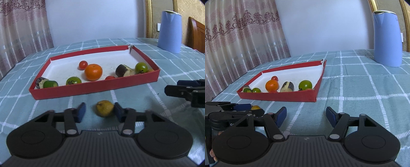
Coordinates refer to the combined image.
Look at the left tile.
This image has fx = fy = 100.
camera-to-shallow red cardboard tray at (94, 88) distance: 19.4 centimetres.
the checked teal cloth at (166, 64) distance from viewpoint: 28.2 centimetres.
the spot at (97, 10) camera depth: 85.9 centimetres.
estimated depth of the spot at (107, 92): 20.3 centimetres.
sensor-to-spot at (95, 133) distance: 6.0 centimetres.
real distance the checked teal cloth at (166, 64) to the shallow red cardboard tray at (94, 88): 27.8 centimetres.
